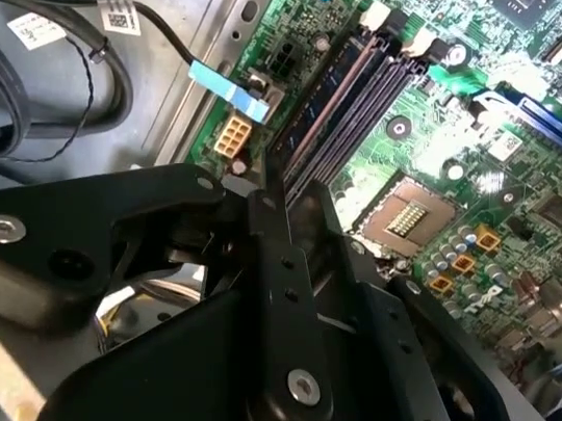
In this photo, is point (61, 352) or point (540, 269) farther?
point (540, 269)

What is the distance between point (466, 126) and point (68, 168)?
20.6 centimetres

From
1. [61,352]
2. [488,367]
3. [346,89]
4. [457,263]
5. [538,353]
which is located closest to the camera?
[61,352]

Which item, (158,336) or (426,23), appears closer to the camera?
(158,336)

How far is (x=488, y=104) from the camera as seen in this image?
18.1 cm

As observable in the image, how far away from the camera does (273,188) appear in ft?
0.430

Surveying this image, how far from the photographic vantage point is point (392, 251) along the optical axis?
237 millimetres

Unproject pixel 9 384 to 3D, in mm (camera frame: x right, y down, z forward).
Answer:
(-38, 25, 58)

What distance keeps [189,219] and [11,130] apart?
0.134 m

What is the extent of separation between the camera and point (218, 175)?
205 millimetres

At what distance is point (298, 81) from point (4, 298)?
0.149 meters

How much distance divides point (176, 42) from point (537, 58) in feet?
0.509

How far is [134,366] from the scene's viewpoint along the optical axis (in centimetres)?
6.1

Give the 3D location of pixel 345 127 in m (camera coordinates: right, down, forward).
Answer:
(0.029, -0.038, 0.189)

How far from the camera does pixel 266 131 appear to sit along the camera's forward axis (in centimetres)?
19.4

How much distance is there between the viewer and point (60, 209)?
74mm

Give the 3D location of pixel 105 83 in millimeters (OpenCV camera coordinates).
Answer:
(-85, -62, 195)

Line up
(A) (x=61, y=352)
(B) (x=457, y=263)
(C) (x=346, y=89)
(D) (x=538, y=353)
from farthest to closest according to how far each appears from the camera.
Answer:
(D) (x=538, y=353) > (B) (x=457, y=263) > (C) (x=346, y=89) > (A) (x=61, y=352)

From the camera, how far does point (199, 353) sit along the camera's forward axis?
0.068 m

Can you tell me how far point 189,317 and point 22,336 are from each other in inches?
1.03

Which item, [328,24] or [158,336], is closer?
[158,336]

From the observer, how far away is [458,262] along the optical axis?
23.8cm

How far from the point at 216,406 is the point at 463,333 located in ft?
0.235
